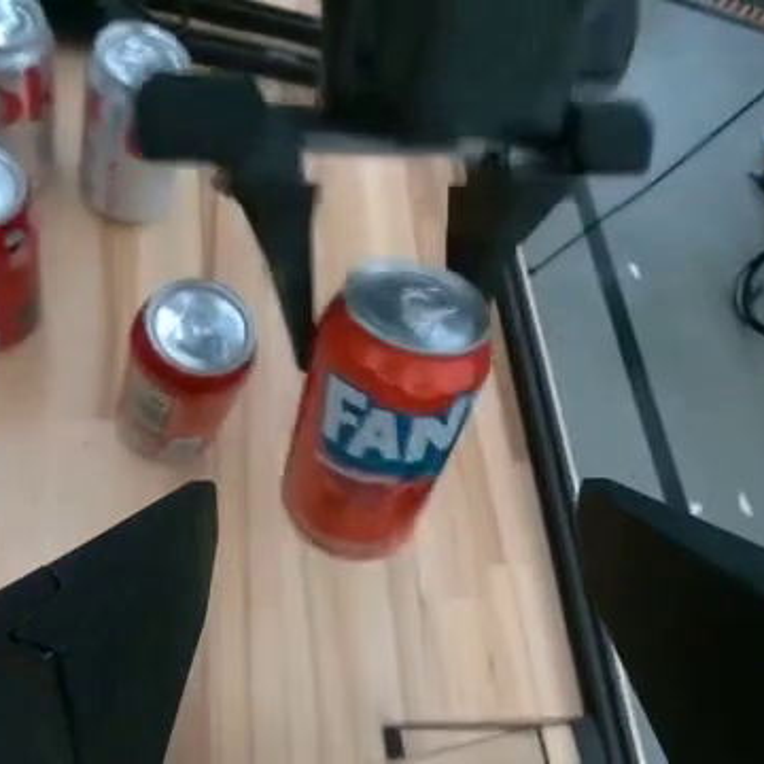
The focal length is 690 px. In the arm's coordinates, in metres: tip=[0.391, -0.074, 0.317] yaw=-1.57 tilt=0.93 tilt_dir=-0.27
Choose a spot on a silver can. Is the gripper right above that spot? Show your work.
Silver can: pixel (126, 181)
Spot straight below the gripper: (160, 698)
Error right in the image ≈ -0.068 m
Error up in the image ≈ 0.302 m
Image right, in the arm's axes = (cos(yaw), sin(yaw)) = (cos(-1.57), sin(-1.57)) = (0.001, -1.000)
Image up, in the arm's axes = (-sin(yaw), cos(yaw)) = (1.000, 0.001)
Move = error right × image right + error up × image up = -0.068 × (0.001, -1.000) + 0.302 × (1.000, 0.001) = (0.302, 0.068) m
Goal = tip + move = (0.391, -0.074) + (0.302, 0.068) = (0.693, -0.006) m
Distance to move = √(0.302² + 0.068²) = 0.310 m
Lined up (within 0.02 m)? 0.310 ≥ 0.02, so no
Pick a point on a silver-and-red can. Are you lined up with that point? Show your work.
Silver-and-red can: pixel (192, 338)
Spot straight below the gripper: (160, 698)
Error right in the image ≈ -0.019 m, after correcting for the viewing angle (in raw pixels, the point is right of the landing spot)
Error up in the image ≈ 0.152 m
Image right, in the arm's axes = (cos(yaw), sin(yaw)) = (cos(-1.57), sin(-1.57)) = (0.001, -1.000)
Image up, in the arm's axes = (-sin(yaw), cos(yaw)) = (1.000, 0.001)
Move = error right × image right + error up × image up = -0.019 × (0.001, -1.000) + 0.152 × (1.000, 0.001) = (0.152, 0.019) m
Goal = tip + move = (0.391, -0.074) + (0.152, 0.019) = (0.543, -0.055) m
Distance to move = √(0.152² + 0.019²) = 0.153 m
Lined up (within 0.02 m)? 0.153 ≥ 0.02, so no
